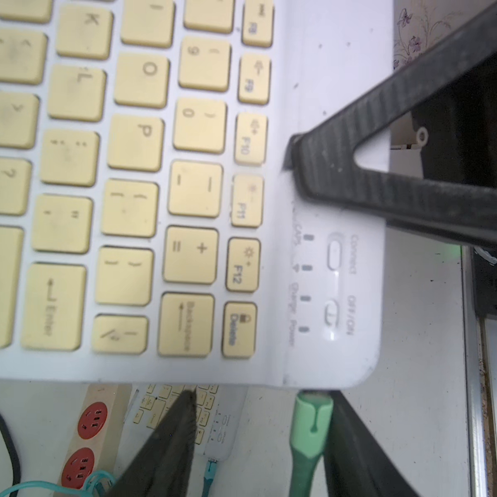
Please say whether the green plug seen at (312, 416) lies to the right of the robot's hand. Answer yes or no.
Yes
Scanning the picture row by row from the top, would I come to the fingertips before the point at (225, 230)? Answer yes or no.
No.
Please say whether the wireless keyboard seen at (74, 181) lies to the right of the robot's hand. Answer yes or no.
No
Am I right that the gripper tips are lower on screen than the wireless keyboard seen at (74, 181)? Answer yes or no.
Yes.
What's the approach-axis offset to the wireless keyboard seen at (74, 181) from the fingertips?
1.0 centimetres.
